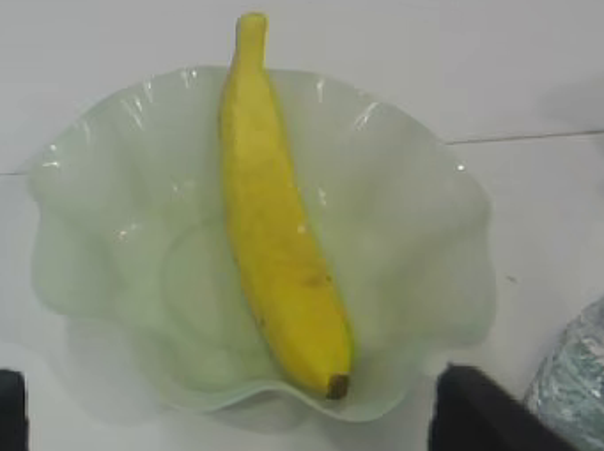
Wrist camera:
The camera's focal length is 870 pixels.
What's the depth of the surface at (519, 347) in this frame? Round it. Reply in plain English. Judging by eye, the surface at (519, 347) is 44 cm from the camera.
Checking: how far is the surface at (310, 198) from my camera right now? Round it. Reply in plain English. The distance from the camera to the surface at (310, 198) is 48 cm.
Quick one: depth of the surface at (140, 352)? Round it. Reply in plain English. The camera is separated from the surface at (140, 352) by 37 cm.
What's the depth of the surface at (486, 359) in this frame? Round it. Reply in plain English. The surface at (486, 359) has a depth from the camera of 44 cm.
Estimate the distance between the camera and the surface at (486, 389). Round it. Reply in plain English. From where the picture was taken, the surface at (486, 389) is about 11 cm away.
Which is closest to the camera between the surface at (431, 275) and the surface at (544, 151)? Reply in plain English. Looking at the surface at (431, 275) and the surface at (544, 151), the camera sits closer to the surface at (431, 275).
